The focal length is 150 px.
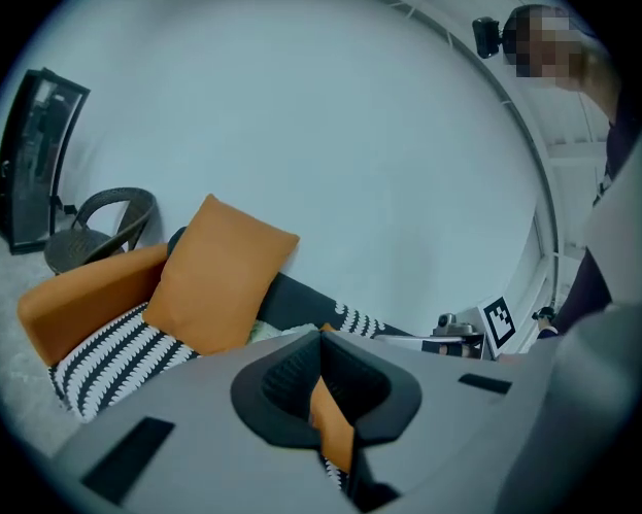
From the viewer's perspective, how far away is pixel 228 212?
20.01 inches

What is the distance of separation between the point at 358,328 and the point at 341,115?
1.004m

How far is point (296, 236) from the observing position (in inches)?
24.04

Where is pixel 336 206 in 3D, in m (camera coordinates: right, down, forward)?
(0.066, -0.214, 0.637)

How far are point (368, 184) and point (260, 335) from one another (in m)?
0.771

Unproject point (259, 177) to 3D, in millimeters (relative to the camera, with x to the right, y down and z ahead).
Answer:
(-261, -336, 587)

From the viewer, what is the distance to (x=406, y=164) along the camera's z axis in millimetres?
609

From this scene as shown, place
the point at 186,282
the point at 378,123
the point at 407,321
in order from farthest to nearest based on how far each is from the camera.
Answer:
the point at 407,321 > the point at 378,123 > the point at 186,282

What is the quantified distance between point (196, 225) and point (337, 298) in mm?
662

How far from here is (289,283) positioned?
665mm

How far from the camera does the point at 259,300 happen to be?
1.502ft

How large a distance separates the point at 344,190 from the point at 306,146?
0.251 metres

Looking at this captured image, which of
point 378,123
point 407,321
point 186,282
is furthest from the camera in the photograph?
point 407,321

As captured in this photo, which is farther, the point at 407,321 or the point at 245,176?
the point at 407,321

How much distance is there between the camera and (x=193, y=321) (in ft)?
1.170

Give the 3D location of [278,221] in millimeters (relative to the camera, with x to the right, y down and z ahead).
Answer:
(-179, -149, 634)

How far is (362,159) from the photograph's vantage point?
0.601 m

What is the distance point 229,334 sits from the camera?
389 mm

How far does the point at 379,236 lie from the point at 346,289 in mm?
295

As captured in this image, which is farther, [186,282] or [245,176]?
[245,176]

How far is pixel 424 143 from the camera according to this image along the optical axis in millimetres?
589

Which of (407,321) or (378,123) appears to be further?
(407,321)

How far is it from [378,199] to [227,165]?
27.07 inches
